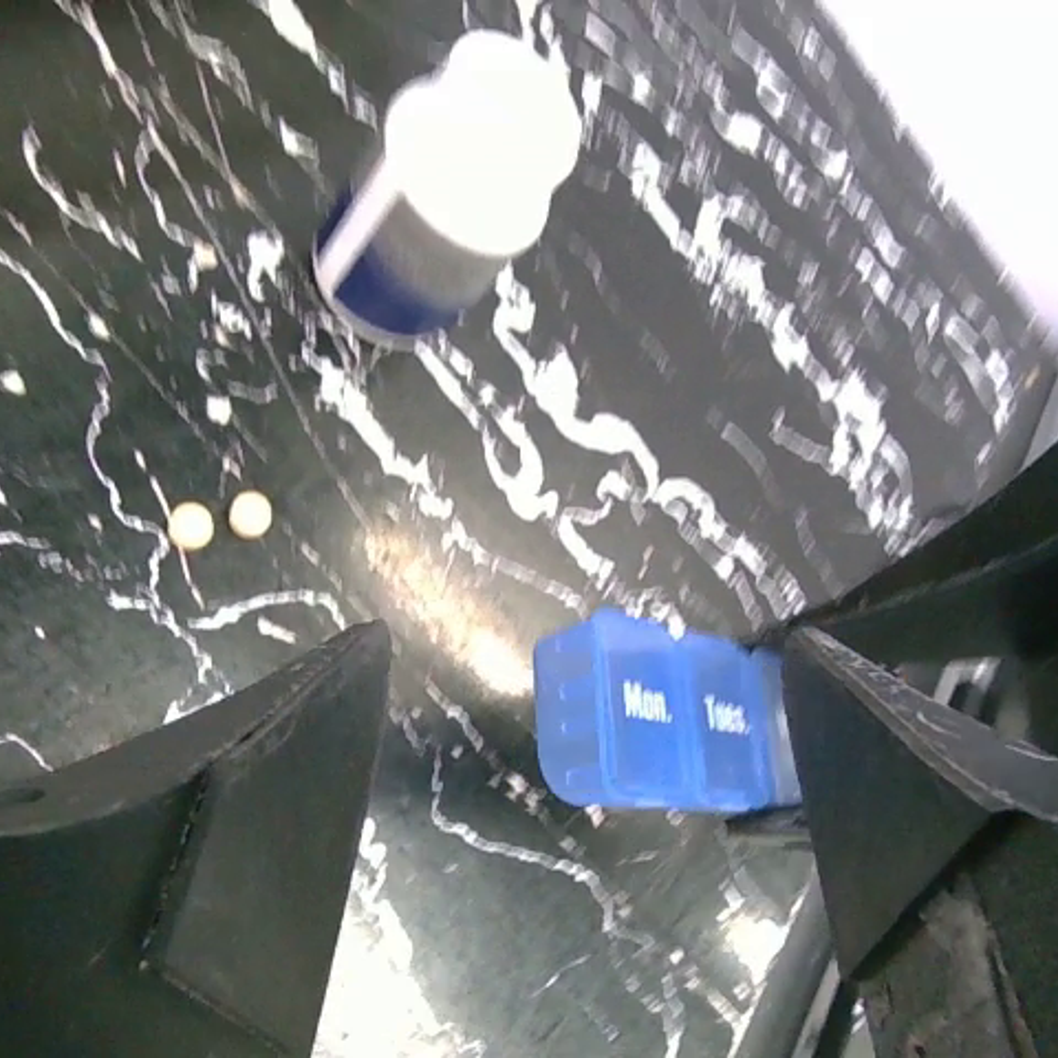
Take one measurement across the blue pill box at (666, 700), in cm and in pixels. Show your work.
True span: about 3.8 cm
Edges: (666, 631), (666, 807)
Span in pixels = 807 - 631 = 176 px
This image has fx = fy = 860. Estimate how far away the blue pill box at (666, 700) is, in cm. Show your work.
Depth = focal length * true span / span in pixels = 860 * 3.8 / 176 = 18.6 cm
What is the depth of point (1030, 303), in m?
0.652
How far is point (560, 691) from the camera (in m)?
0.179
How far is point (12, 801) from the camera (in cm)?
7.3
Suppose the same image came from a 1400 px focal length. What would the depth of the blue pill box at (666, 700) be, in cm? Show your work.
Depth = focal length * true span / span in pixels = 1400 * 3.8 / 176 = 30.2 cm
